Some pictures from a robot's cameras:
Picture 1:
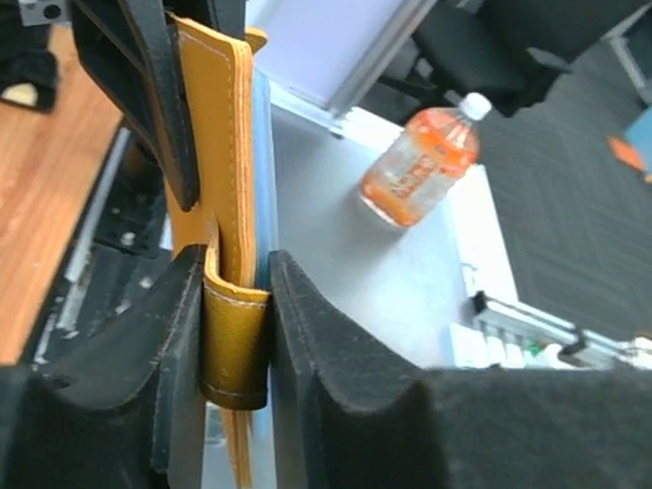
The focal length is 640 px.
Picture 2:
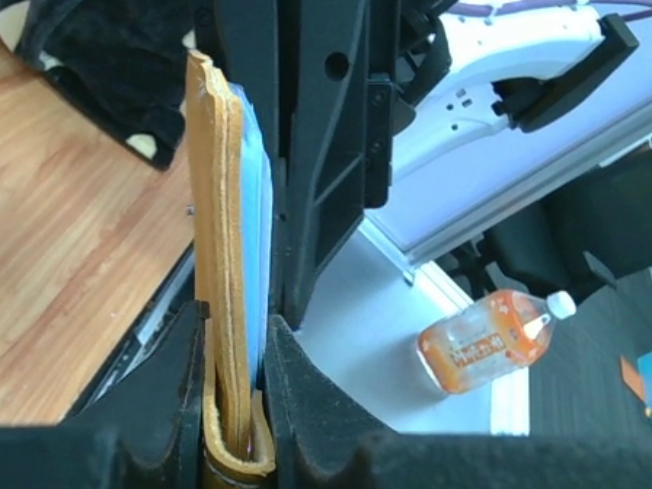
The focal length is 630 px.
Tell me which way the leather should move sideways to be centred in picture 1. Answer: Right
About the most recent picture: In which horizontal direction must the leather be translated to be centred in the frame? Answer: Right
